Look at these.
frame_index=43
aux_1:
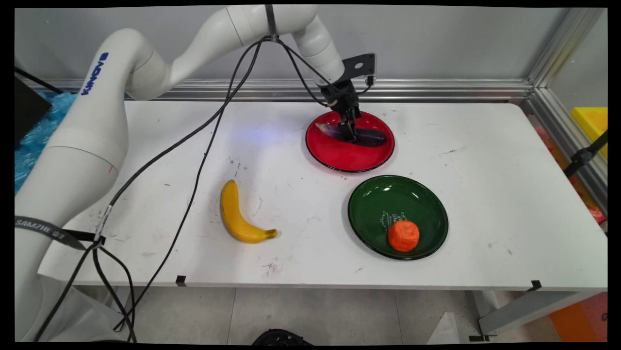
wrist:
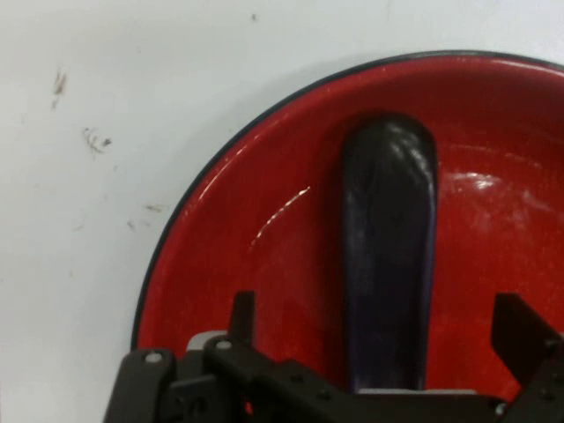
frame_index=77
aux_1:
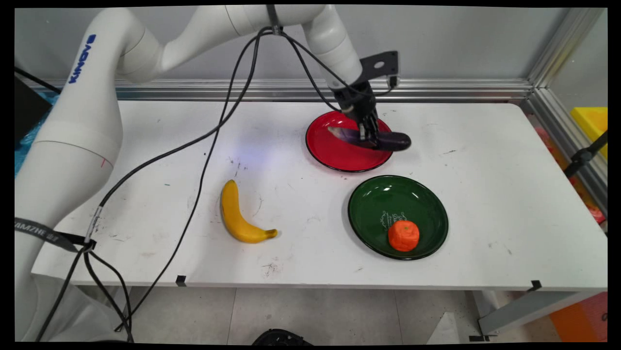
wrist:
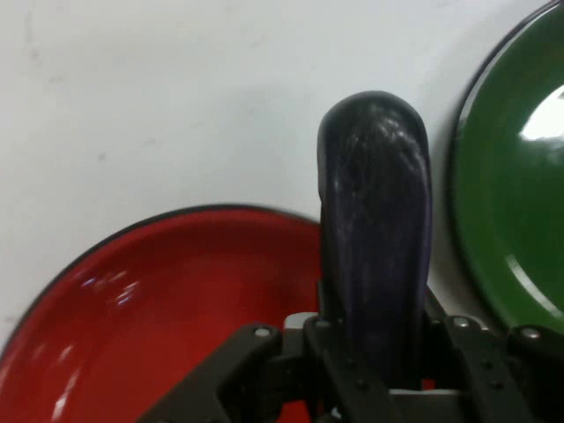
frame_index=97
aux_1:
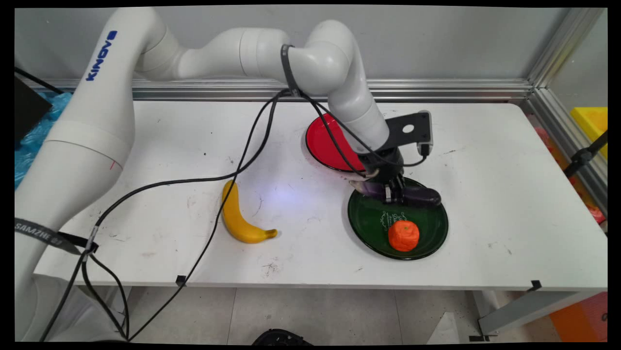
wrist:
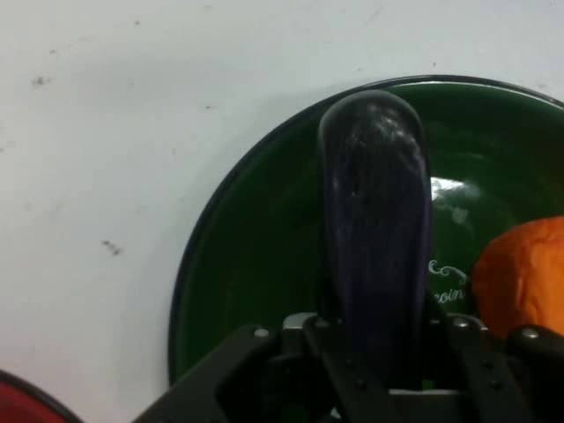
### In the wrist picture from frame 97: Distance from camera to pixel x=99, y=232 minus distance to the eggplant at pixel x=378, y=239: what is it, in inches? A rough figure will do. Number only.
4

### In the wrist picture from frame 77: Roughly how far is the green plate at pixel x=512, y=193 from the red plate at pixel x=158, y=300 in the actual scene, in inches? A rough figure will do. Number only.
8

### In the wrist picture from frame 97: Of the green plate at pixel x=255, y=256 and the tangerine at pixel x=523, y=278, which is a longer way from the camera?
green plate

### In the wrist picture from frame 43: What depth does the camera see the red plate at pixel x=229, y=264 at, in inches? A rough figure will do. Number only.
9

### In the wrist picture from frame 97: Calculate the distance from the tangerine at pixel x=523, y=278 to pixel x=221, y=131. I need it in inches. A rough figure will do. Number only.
6

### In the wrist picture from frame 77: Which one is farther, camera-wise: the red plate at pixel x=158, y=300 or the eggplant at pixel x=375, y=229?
red plate

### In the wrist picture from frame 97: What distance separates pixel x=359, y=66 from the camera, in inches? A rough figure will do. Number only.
11

